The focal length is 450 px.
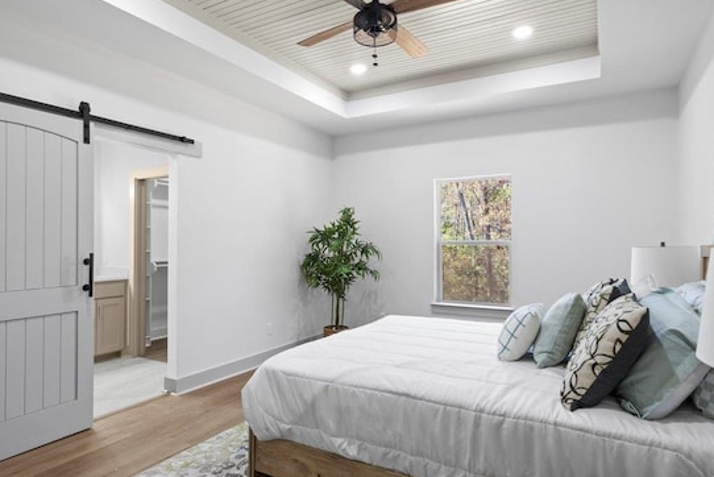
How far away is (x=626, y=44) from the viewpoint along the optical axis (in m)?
3.14

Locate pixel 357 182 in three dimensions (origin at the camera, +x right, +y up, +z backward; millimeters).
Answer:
(11, 676, -5524)

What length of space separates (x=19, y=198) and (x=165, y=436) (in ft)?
5.58

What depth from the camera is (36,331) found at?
2.77m

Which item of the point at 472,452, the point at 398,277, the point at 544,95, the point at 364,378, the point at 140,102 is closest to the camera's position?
the point at 472,452

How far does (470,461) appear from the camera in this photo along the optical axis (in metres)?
1.62

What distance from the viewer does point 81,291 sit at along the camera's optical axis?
3.00 m

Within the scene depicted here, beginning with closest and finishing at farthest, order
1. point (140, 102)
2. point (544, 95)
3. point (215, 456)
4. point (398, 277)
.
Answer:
1. point (215, 456)
2. point (140, 102)
3. point (544, 95)
4. point (398, 277)

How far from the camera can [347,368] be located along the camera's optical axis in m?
2.06

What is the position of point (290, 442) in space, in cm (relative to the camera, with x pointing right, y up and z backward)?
(-30, -92, -204)

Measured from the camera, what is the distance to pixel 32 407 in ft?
8.92

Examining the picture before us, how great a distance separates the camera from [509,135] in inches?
182

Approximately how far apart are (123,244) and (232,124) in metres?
2.19

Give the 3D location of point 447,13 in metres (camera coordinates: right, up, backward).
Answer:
(0.64, 1.60, -3.26)

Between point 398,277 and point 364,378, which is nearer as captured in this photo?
point 364,378

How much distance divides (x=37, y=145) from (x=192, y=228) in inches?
51.6

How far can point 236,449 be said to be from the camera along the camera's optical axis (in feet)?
8.85

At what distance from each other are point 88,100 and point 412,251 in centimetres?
337

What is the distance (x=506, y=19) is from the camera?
10.9ft

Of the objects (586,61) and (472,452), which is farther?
(586,61)

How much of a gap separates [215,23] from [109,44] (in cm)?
73

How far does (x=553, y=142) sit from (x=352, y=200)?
232 centimetres

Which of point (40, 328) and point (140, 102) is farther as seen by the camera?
point (140, 102)
